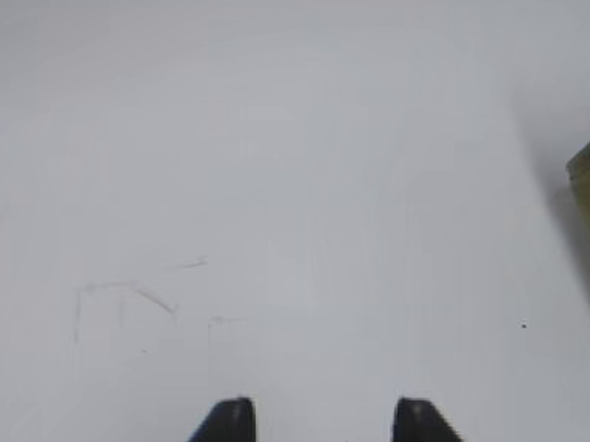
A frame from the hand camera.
In this image, the depth of pixel [60, 287] is roughly 12.0 inches.
From the lens, pixel [566, 261] is about 12.3 inches away.
Measured from the camera, pixel [422, 288] is 11.9 inches away.
Pixel [42, 364] lies at roughly 11.0 inches from the camera.
The camera is separated from pixel [524, 254] by 12.4 inches.
